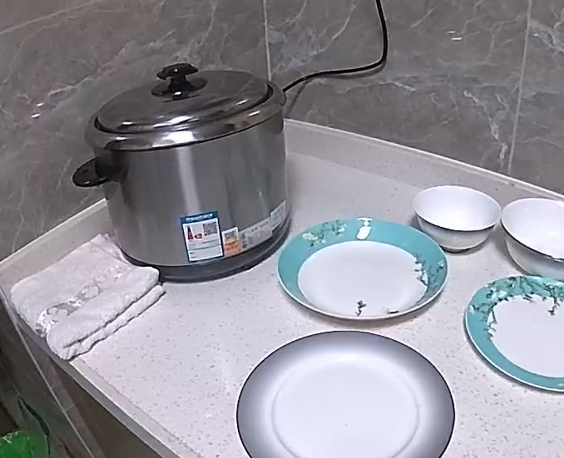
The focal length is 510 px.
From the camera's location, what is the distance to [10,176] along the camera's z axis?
0.624m

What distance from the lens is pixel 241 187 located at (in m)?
0.599

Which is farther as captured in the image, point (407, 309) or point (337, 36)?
point (337, 36)

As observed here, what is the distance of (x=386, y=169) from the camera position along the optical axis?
852 millimetres

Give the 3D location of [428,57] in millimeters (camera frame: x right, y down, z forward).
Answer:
(210, -265, 726)

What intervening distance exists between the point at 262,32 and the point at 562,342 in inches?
28.11

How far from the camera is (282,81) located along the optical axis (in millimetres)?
935

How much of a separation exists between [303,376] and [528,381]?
22.6 centimetres

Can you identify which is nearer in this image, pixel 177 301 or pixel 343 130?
pixel 177 301

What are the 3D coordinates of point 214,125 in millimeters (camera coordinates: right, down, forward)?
(-75, -115, 559)

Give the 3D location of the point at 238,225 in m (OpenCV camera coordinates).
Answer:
(-0.052, -0.005, 0.614)

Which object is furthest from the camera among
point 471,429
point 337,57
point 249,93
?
point 337,57

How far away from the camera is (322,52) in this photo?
2.777 feet

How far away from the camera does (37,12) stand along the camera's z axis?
0.578 meters

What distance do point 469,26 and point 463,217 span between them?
0.916 ft

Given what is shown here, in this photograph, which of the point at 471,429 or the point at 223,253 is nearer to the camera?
the point at 471,429

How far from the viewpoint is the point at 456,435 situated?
1.375 feet

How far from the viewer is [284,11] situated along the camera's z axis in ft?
2.806

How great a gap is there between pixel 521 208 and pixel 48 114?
656 mm

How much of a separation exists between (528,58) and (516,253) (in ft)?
0.902

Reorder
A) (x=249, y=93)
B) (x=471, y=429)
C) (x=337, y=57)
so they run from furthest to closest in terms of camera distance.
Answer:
(x=337, y=57) → (x=249, y=93) → (x=471, y=429)

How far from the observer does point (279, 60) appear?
2.999 feet

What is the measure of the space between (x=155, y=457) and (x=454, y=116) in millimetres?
619
